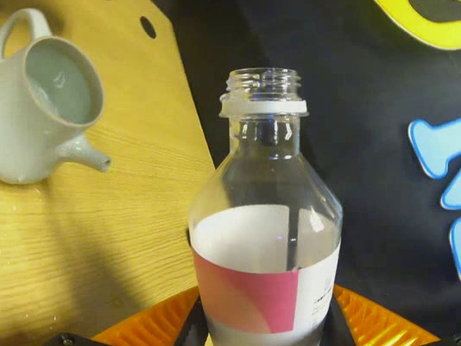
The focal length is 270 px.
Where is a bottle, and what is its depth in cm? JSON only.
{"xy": [264, 208], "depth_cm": 7.9}
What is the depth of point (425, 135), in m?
0.41
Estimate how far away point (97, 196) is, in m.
0.20
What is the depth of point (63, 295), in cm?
12.1
